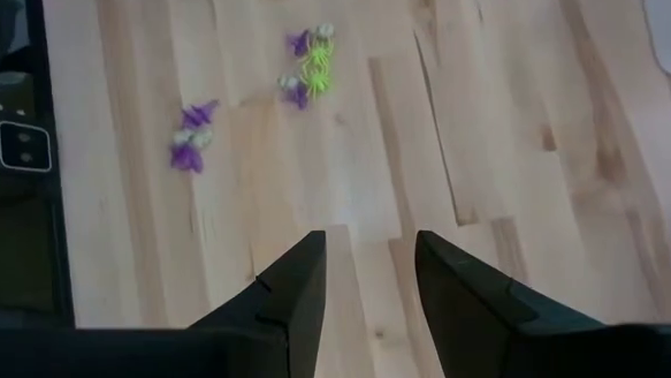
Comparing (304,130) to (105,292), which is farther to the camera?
(105,292)

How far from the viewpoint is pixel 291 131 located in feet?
1.079

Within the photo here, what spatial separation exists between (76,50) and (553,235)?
475 millimetres

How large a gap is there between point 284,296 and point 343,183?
25.0cm

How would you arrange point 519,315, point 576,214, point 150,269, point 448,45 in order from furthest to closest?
point 150,269, point 448,45, point 576,214, point 519,315

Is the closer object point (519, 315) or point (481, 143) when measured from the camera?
point (519, 315)

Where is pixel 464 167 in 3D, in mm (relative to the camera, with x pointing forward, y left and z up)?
(298, -104, 17)

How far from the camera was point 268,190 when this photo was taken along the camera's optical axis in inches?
12.93

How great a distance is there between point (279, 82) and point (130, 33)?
0.166 metres

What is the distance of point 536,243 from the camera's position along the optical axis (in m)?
0.282

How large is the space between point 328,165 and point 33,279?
1.026ft

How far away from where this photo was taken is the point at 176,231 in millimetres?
342

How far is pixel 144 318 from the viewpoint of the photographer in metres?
0.341

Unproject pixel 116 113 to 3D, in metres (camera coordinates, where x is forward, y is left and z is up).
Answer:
(0.365, 0.212, 0.073)

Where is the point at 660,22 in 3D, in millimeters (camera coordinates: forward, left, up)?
(269, -242, 124)

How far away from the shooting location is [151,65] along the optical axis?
0.362 meters

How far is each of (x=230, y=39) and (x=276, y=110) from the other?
0.274ft

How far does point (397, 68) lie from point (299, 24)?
98mm

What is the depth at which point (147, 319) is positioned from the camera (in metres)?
0.341

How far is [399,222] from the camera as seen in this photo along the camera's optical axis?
0.998ft

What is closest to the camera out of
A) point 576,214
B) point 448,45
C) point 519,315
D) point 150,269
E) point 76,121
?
point 519,315

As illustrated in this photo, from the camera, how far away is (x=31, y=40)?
0.393 meters

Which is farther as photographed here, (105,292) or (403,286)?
(105,292)
